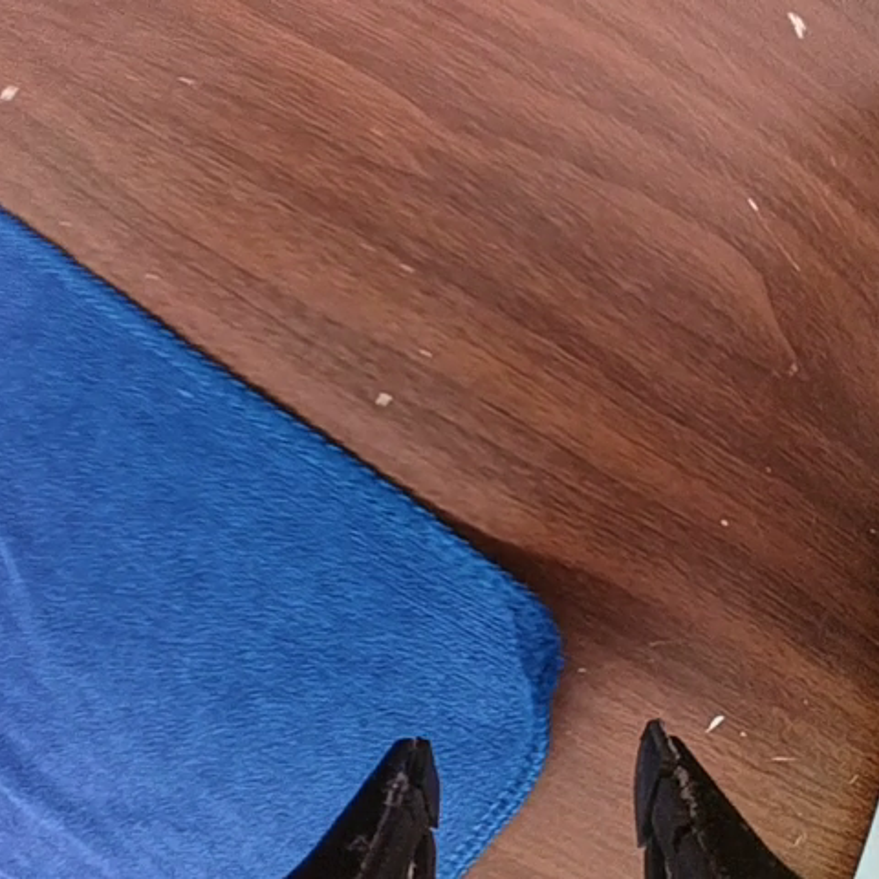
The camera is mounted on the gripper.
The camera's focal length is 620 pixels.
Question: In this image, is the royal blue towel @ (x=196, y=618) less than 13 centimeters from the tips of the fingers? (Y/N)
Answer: Y.

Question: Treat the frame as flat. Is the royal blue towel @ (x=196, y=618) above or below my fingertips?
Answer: Above.

